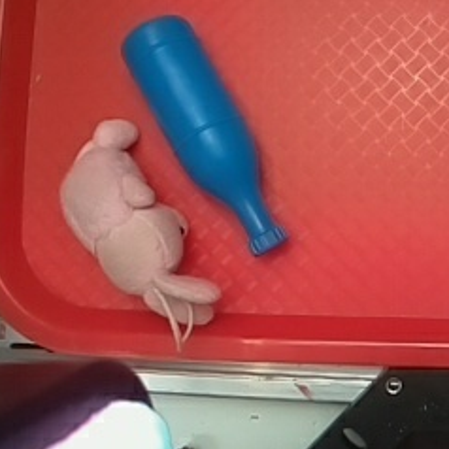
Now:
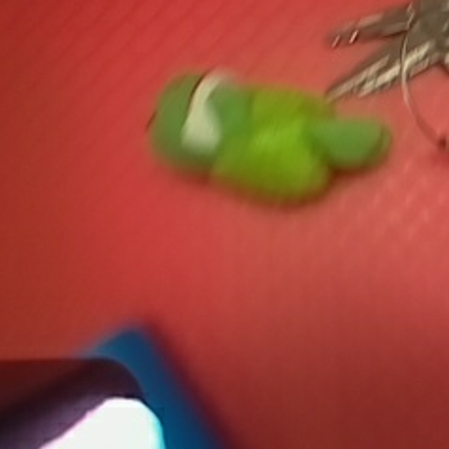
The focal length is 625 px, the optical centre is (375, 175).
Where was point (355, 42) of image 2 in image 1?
out of view
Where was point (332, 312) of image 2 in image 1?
[329, 35]
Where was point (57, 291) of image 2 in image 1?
[123, 13]
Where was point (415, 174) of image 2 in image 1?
out of view
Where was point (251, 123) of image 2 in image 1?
out of view
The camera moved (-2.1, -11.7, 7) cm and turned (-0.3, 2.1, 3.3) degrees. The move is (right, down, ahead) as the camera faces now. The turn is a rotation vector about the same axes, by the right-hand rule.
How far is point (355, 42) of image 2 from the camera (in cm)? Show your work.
Match in image 1: out of view, so can't triangulate
Estimated depth ≈ 23.6 cm
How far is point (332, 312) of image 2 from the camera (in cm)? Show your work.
Match in image 1: (329, 35)
Lens distortion: small
Without the rotation = (329, 35) rotated by (0.3, -2.1, -3.3) degrees = (298, 35)
Parallax in y = 35 - 312 = -277 px
Pixels from centre = 35 - 175 = -140 px
Depth = (focal length * move down - pixels from centre * move ahead) / parallax = (625 * (-11.7) - (-140) * 7) / (-277) = (-7312.5 - (-980)) / (-277) = -6332.5 / (-277) = 22.9 cm
